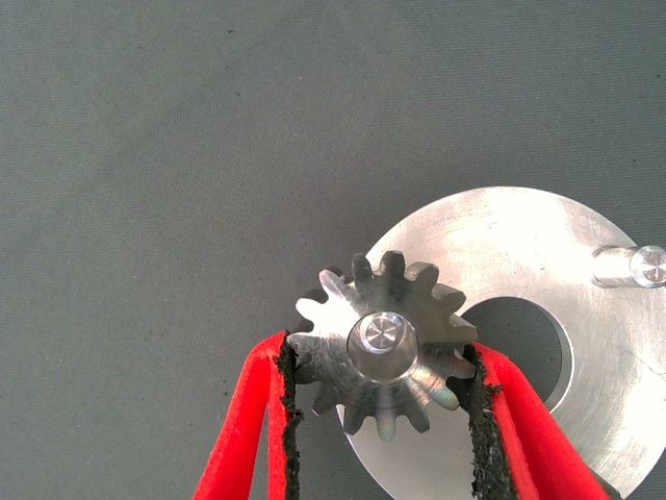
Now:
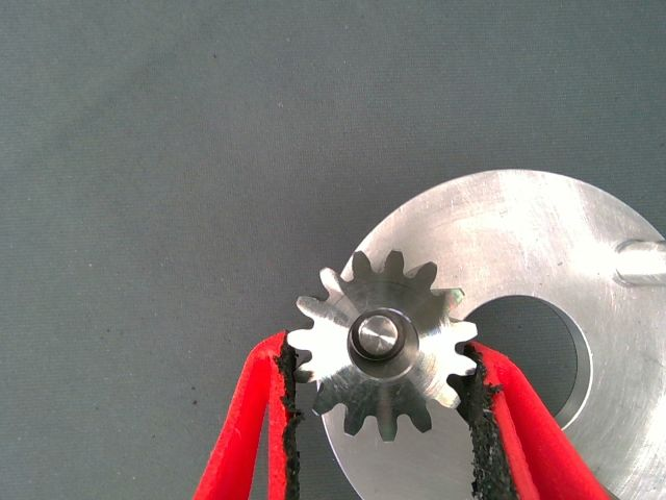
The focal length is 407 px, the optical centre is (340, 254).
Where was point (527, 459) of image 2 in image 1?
on the gripper
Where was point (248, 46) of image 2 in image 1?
[266, 84]
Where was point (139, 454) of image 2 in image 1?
[179, 439]
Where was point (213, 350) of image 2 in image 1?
[241, 348]
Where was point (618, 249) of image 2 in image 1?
[594, 254]
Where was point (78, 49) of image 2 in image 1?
[122, 92]
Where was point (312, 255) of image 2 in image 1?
[324, 264]
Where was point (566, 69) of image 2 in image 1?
[546, 95]
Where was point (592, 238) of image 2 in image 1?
[571, 245]
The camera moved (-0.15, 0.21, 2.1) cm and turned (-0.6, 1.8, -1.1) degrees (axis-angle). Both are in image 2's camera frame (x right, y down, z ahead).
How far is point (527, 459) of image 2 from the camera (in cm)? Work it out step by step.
Match in image 1: it moves with the camera, so can't triangulate
Depth by eye ≈ 6.9 cm
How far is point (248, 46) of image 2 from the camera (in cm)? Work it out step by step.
Match in image 1: (266, 84)
Lens distortion: small
Corrected for the turn = (266, 84) rotated by (0.6, -1.8, 1.1) degrees = (256, 76)
Parallax in y = 76 - 46 = 30 px
Pixels from centre = 76 - 254 = -178 px
Depth = (focal length × move down - pixels from centre × move ahead) / parallax = (407 × 0.21 - (-178) × 2.1) / 30 = (85.47 - (-373.8)) / 30 = 459.27 / 30 = 15.3 cm
